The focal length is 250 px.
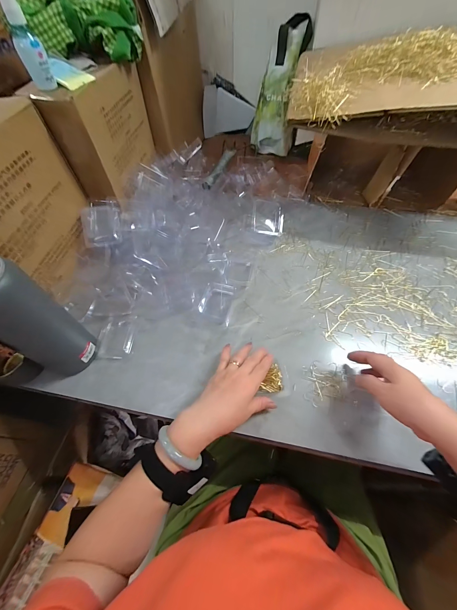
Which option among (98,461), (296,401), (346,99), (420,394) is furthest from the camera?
(98,461)

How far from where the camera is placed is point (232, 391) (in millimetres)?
332

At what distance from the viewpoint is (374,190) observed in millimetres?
653

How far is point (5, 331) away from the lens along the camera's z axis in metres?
0.31

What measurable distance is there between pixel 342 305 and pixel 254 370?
0.25 meters

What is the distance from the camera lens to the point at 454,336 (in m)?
0.46

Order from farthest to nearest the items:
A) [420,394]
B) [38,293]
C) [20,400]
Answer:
1. [20,400]
2. [38,293]
3. [420,394]

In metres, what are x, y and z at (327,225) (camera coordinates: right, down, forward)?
(0.257, -0.205, 0.638)

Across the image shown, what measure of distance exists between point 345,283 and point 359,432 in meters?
0.29

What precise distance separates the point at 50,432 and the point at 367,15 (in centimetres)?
128.2

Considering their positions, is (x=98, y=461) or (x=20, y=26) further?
(x=98, y=461)

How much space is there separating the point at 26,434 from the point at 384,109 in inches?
38.87

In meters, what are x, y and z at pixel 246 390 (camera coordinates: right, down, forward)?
(0.025, 0.118, 0.340)

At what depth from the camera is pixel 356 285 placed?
0.53 metres

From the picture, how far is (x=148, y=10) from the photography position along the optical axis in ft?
1.71

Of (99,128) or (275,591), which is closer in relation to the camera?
(275,591)

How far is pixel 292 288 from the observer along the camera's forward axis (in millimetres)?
525

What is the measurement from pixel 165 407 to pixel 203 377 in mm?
76

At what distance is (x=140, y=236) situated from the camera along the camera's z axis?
0.57 metres

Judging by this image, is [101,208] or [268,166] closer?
[101,208]

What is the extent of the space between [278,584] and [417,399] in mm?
234

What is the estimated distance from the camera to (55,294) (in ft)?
1.53

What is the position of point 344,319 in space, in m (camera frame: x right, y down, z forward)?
(0.227, 0.028, 0.480)
